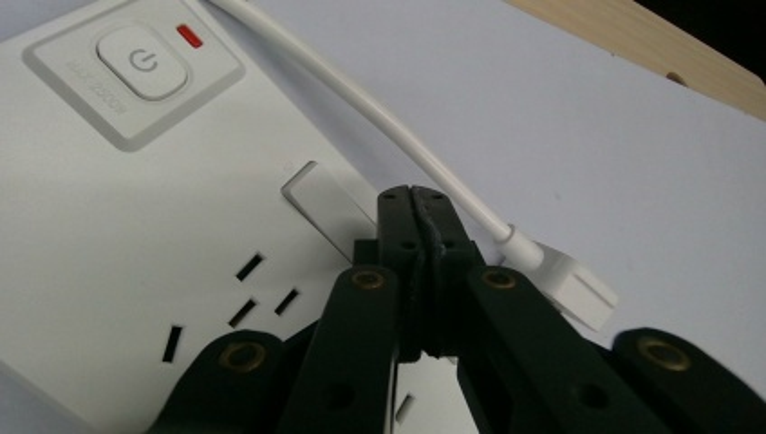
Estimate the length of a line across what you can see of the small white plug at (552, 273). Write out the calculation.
Real span ~ 4.7 cm
Endpoints: (508, 240), (608, 315)
Span in the image = sqrt((608 - 508)**2 + (315 - 240)**2) = 125 px
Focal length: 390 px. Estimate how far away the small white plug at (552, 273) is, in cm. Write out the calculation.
Depth = focal length * real span / span in the image = 390 * 4.7 / 125 = 14.7 cm
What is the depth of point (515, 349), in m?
0.057
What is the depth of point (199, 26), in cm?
10.1
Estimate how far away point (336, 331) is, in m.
0.060
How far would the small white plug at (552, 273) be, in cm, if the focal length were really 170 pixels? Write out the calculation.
Depth = focal length * real span / span in the image = 170 * 4.7 / 125 = 6.4 cm
